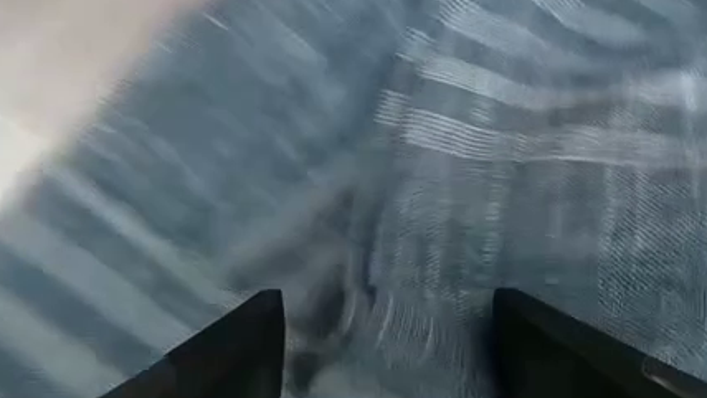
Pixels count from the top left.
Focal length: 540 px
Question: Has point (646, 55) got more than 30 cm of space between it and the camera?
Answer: no

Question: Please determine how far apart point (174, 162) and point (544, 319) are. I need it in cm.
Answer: roughly 8.3 cm

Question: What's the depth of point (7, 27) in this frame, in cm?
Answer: roughly 12.5 cm

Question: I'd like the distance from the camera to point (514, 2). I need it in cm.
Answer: roughly 13.4 cm

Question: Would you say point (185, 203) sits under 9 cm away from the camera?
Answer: no

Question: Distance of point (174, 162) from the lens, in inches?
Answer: roughly 4.7 in

